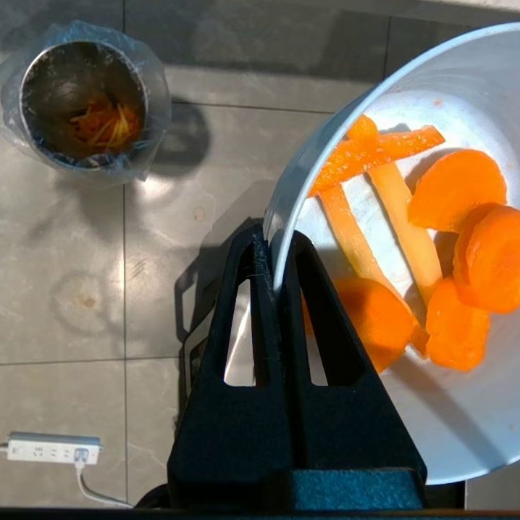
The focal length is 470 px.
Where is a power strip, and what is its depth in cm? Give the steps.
Location: (31, 446)
Endpoints: (7, 445), (99, 451)
Apparent size = √((99 − 7)² + (451 − 445)²) = 92 px
Physical size ≈ 21.0 cm
Depth = focal length × physical size ÷ apparent size = 470 × 21.0 ÷ 92 = 107.3 cm
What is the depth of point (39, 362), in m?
1.086
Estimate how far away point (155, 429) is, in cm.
119.5
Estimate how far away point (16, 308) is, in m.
1.042
